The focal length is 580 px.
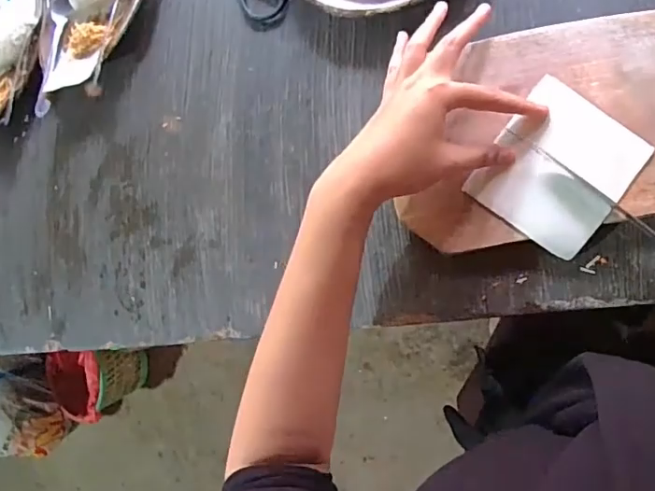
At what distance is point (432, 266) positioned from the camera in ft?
1.411

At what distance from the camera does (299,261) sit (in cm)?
37.3

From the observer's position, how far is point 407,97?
1.224 feet

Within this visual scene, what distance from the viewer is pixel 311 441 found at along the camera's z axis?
374 millimetres

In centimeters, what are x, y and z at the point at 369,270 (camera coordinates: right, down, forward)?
(3.4, 2.0, 45.5)

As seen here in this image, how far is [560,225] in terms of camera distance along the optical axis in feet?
1.247

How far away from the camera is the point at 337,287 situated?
36.5cm

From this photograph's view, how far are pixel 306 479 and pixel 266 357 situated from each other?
3.26 inches

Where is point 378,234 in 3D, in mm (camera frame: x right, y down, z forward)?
(40, -8, 451)

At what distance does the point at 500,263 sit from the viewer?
1.332ft

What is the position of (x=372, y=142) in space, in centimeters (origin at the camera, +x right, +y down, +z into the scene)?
(2.6, -6.5, 36.3)

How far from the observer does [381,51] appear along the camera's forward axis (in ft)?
1.518

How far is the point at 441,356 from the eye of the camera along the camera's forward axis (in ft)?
4.432
